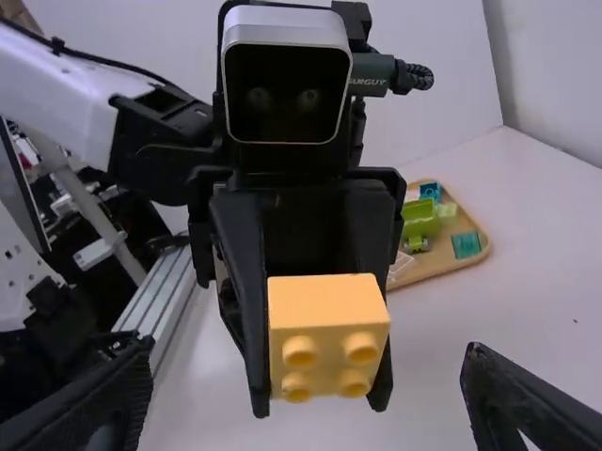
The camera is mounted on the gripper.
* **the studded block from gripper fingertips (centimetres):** 1
